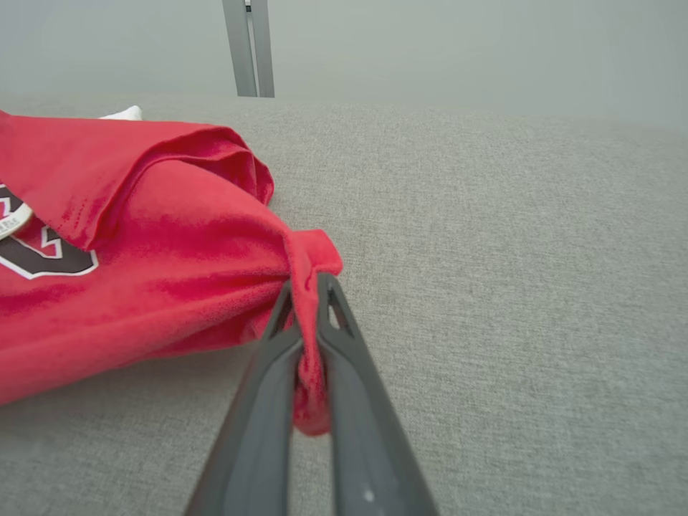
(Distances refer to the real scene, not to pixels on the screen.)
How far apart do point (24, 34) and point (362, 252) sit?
88.5 cm

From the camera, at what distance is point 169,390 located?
14.5 centimetres

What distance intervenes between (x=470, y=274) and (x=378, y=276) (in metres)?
0.049

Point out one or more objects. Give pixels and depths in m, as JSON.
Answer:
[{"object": "tabletop", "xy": [520, 251], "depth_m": 0.212}, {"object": "jersey", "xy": [54, 287], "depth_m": 0.143}]

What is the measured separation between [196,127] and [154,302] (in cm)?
9.5

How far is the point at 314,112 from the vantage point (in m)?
0.345

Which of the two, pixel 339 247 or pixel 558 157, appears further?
pixel 558 157

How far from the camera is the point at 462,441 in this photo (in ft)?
0.464

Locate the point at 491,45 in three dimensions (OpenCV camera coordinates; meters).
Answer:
(0.236, -0.343, 0.597)

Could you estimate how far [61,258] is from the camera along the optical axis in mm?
154

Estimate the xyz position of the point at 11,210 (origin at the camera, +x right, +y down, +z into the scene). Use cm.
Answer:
(-17.5, -2.5, 16.4)

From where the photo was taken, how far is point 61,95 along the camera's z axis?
0.373 meters

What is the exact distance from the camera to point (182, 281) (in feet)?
0.444

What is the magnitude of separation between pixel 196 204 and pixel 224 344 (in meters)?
0.059

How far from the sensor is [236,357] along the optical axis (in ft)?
0.514

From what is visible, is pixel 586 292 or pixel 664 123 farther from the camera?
pixel 664 123

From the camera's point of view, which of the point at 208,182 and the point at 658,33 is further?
the point at 658,33

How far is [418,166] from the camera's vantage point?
0.892 feet
